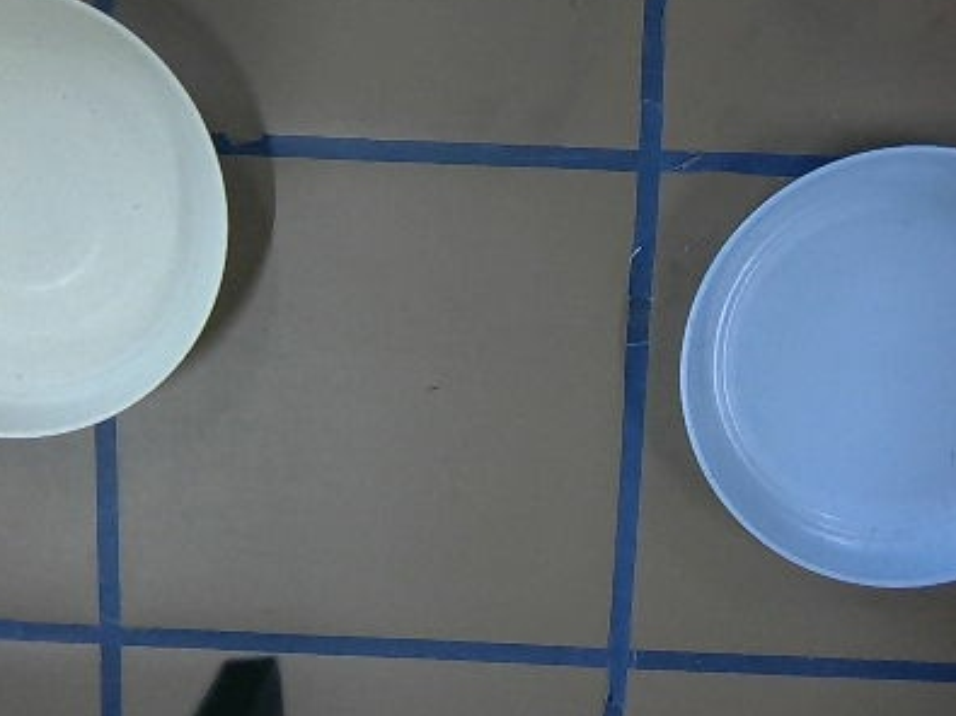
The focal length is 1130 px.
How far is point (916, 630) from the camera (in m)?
0.54
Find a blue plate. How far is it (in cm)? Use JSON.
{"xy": [911, 366], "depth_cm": 52.0}
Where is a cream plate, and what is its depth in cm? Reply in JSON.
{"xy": [1, 209], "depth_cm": 51.1}
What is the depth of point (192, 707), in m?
0.55
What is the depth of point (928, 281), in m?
0.51
